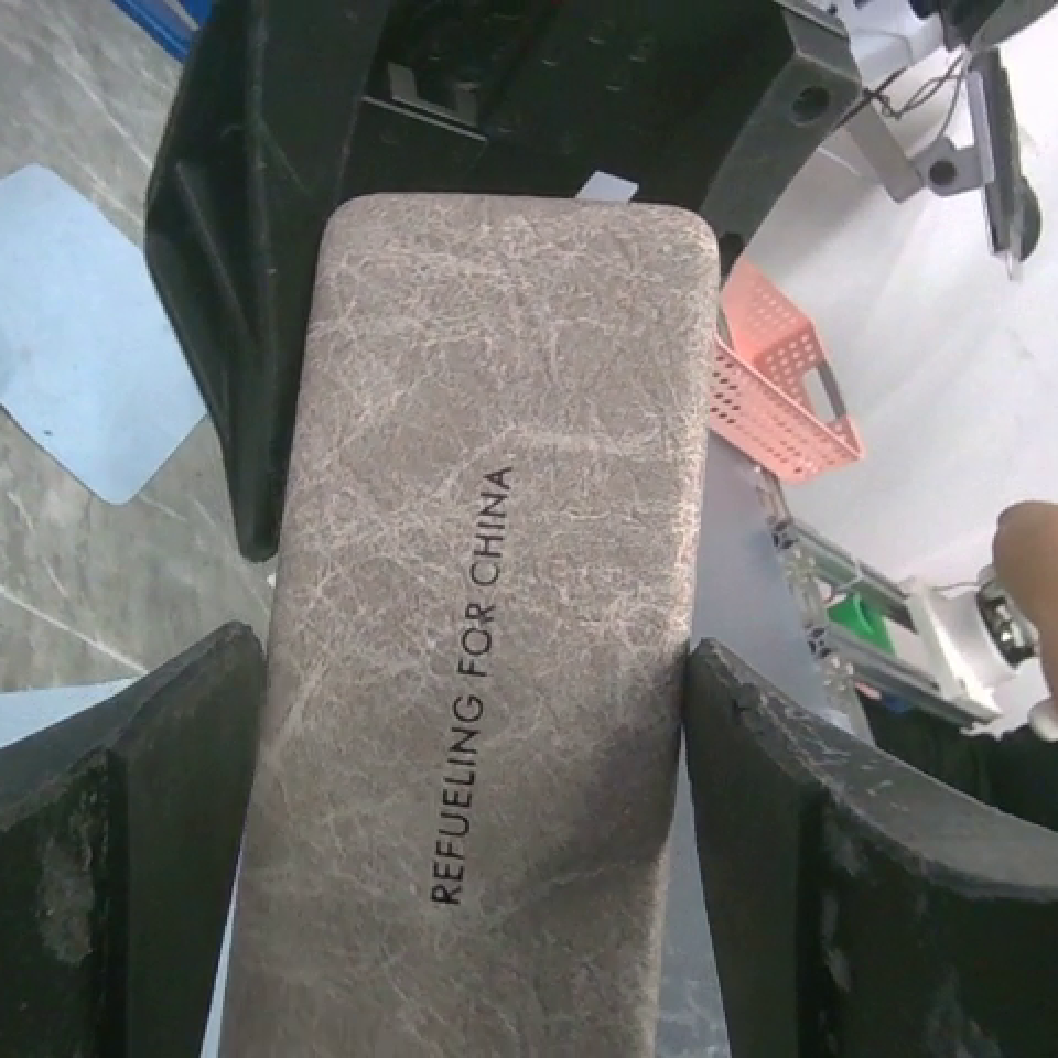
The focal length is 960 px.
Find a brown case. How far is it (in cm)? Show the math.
Position in the image: (479, 627)
Endpoints: (275, 617), (683, 652)
Apparent size = sqrt((683 - 275)^2 + (652 - 617)^2) = 409 px
Physical size: about 6.0 cm
Distance from the camera = focal length * physical size / apparent size = 960 * 6.0 / 409 = 14.1 cm
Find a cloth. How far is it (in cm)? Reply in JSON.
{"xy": [12, 276], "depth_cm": 41.4}
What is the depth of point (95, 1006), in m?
0.085
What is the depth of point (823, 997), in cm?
8.0
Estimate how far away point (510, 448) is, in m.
0.142
